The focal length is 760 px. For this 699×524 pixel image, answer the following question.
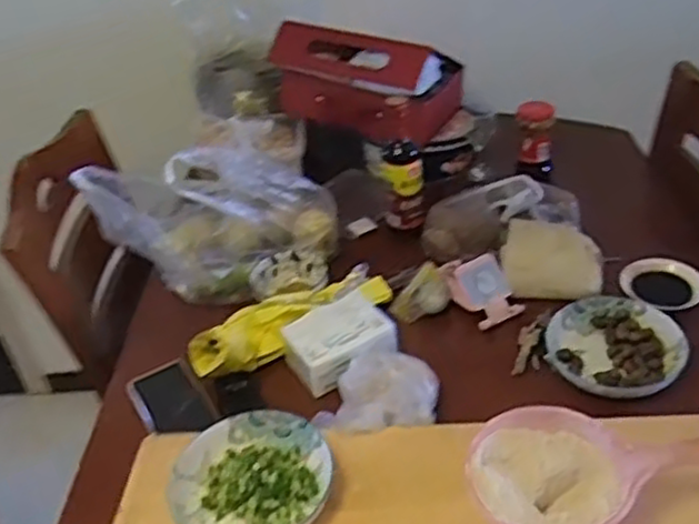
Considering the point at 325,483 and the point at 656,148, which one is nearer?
the point at 325,483

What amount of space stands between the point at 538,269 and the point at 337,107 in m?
0.48

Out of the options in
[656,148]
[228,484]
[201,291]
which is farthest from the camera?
[656,148]

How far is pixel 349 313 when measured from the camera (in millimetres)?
1022

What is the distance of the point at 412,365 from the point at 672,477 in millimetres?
310

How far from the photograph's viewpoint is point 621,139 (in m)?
1.39

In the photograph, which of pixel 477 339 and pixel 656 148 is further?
pixel 656 148

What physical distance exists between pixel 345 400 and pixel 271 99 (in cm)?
74.4

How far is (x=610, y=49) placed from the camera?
136.1 centimetres

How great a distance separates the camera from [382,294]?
1.05 m

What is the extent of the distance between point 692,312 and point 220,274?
64.3 cm

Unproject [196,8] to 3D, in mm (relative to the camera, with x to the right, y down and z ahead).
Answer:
(-296, -491, 1476)

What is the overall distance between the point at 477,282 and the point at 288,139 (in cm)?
46.8

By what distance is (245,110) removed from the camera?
141.0 centimetres

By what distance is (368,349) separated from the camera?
0.97 metres

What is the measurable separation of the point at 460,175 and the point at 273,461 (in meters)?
0.70

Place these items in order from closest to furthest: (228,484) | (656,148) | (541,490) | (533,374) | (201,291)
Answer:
(541,490)
(228,484)
(533,374)
(201,291)
(656,148)

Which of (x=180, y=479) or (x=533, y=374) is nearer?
(x=180, y=479)

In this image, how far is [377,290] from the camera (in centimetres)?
106.0

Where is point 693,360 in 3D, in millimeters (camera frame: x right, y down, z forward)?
(433, 124, 933)

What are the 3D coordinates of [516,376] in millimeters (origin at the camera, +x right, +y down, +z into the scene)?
(216, 149, 973)

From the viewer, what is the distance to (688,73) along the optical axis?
49.11 inches

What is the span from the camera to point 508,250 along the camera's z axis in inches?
43.27
